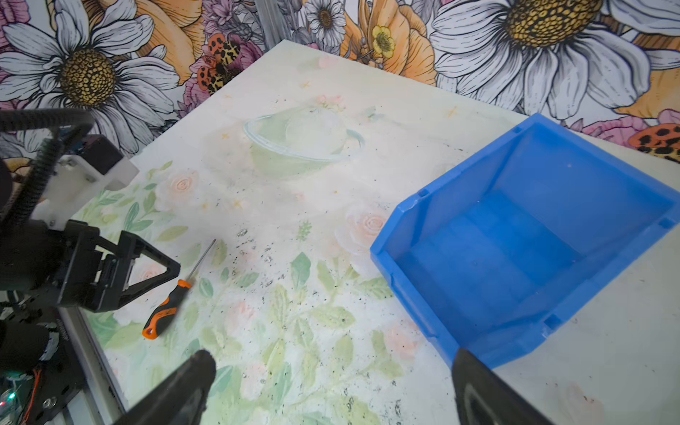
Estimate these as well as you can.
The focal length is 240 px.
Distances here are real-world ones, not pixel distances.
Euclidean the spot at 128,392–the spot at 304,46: 733 mm.
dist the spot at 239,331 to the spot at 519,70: 577 mm.
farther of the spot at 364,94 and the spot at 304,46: The spot at 304,46.
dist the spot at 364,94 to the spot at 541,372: 492 mm.
